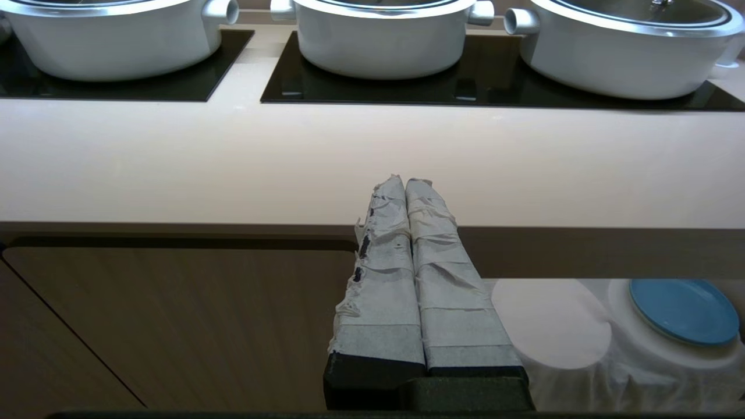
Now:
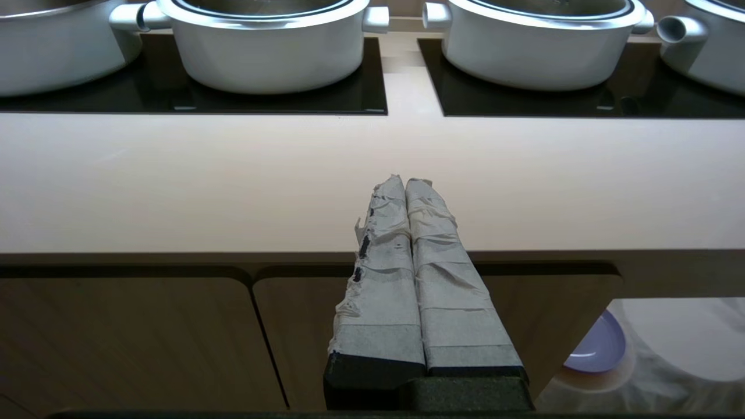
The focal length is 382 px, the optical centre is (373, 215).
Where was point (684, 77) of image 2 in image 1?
[531, 69]
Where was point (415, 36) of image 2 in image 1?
[290, 29]
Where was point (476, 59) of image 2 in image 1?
[314, 49]
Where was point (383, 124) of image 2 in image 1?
[197, 110]
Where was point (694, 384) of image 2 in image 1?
[540, 370]
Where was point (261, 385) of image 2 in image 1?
[77, 356]
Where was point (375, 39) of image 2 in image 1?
[250, 32]
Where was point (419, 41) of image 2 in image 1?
[294, 33]
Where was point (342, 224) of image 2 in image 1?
[86, 197]
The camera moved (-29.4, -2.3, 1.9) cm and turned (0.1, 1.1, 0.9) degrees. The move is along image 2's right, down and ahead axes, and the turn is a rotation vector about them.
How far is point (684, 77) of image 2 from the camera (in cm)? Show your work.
Match in image 1: (531, 69)
Lens distortion: small
Corrected for the turn = (531, 69) rotated by (-0.1, -1.1, -0.9) degrees = (520, 68)
Shift in x = 520 - 684 = -164 px
Pixels from centre = 520 - 373 = 147 px
Depth = (focal length * move right - pixels from centre * move ahead) / shift = (382 * (-29.4) - 147 * 1.9) / (-164) = (-11230.8 - 279.3) / (-164) = -11510.1 / (-164) = 70.2 cm
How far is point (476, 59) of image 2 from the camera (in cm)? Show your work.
Match in image 1: (314, 49)
Lens distortion: small
Corrected for the turn = (314, 49) rotated by (-0.1, -1.1, -0.9) degrees = (304, 50)
Shift in x = 304 - 476 = -172 px
Pixels from centre = 304 - 373 = -69 px
Depth = (focal length * move right - pixels from centre * move ahead) / shift = (382 * (-29.4) - (-69) * 1.9) / (-172) = (-11230.8 - (-131.1)) / (-172) = -11099.7 / (-172) = 64.5 cm
